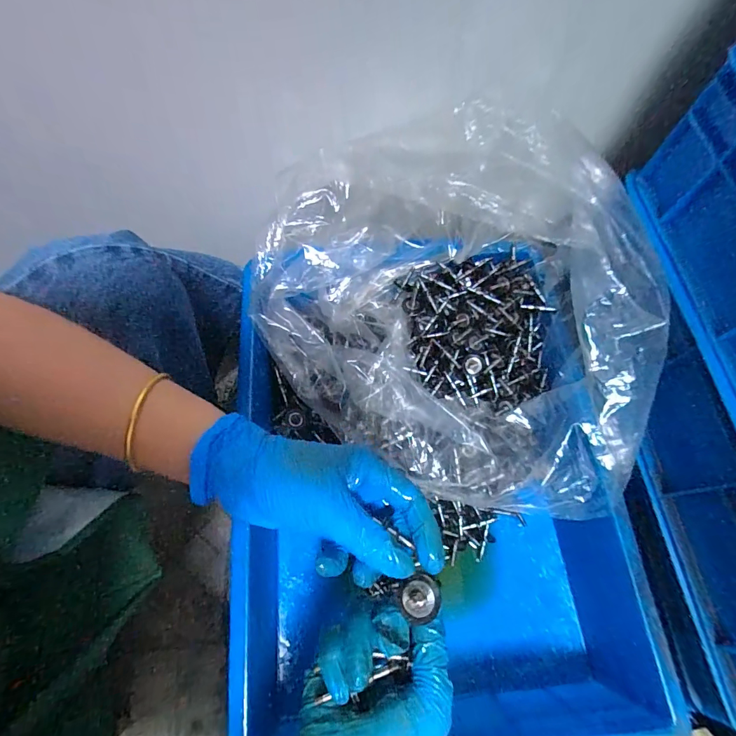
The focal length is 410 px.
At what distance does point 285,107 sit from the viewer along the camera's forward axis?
1.117ft

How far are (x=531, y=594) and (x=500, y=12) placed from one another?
1.838 feet

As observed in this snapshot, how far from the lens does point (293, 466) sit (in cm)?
23.7

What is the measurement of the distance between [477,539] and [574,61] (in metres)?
0.503

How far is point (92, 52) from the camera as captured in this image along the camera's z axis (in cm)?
29.1

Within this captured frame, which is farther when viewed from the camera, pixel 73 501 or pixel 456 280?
pixel 456 280

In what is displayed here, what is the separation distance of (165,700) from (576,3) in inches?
36.44

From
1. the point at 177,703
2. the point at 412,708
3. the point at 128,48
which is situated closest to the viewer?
the point at 412,708

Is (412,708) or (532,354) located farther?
(532,354)

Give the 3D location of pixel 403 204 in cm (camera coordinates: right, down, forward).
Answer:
(4.0, -18.3, 45.6)

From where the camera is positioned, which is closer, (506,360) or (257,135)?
(257,135)

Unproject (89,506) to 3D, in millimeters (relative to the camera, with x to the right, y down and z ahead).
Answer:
(-224, 112, 326)

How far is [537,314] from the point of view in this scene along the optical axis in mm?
444

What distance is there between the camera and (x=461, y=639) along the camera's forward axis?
43.5 cm

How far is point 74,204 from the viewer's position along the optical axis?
471mm

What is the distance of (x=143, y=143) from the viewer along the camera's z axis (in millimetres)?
397

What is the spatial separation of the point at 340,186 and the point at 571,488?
37.1 cm

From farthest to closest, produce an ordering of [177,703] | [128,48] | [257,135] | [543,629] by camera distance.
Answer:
[177,703]
[543,629]
[257,135]
[128,48]

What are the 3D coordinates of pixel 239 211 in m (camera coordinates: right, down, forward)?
(-0.158, -0.193, 0.501)

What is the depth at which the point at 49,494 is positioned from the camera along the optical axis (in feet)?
1.021

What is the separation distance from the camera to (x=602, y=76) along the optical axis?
0.409m

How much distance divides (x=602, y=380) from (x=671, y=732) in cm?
27.1

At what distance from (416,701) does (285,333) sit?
0.316 metres
